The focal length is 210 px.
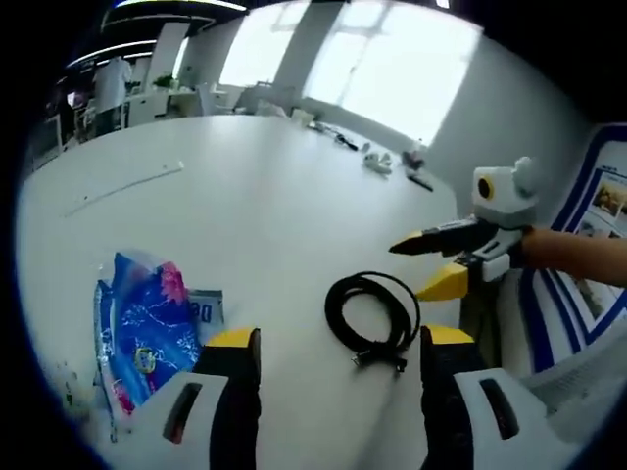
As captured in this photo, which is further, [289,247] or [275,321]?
[289,247]

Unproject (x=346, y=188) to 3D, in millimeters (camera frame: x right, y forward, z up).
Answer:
(31, 500, 130)

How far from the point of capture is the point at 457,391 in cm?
5.0

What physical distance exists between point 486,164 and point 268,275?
7.606ft

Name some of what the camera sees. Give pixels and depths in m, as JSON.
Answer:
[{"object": "white round table", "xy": [245, 196], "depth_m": 0.323}]

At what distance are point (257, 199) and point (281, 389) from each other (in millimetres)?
285

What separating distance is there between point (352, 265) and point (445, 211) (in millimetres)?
621

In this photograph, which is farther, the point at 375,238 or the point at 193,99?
the point at 193,99

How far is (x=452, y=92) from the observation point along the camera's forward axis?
4.760 feet

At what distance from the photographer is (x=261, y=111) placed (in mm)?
1591

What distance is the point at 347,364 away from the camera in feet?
0.565

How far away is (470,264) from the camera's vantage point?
0.131 meters

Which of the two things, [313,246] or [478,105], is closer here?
[313,246]

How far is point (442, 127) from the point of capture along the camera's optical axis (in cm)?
169.0

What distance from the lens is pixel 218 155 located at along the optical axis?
0.415 metres

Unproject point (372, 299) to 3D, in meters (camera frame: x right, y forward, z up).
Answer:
(0.049, 0.249, -0.072)

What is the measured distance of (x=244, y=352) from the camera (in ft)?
0.253

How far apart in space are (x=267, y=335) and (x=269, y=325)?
1.1 cm
